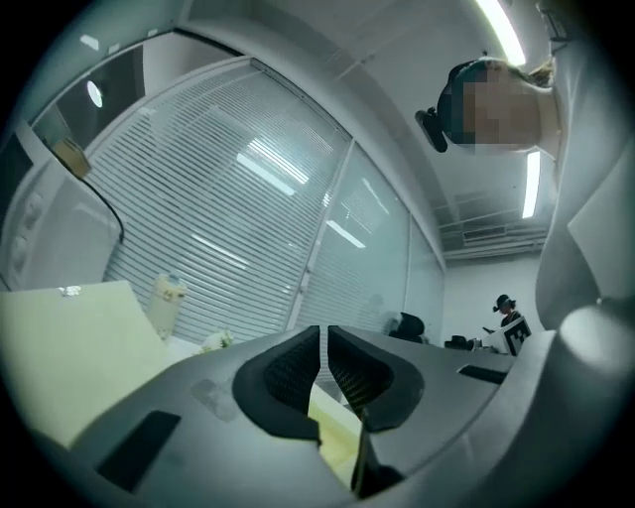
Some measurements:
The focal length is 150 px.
In the comparison between the surface at 457,268 and the surface at 315,149, the closer to the camera is the surface at 315,149.
In the comparison between the surface at 416,172 and the surface at 198,140, the closer to the camera is the surface at 198,140.
In the comparison between the surface at 425,152 and the surface at 391,267, the closer to the camera is the surface at 391,267.
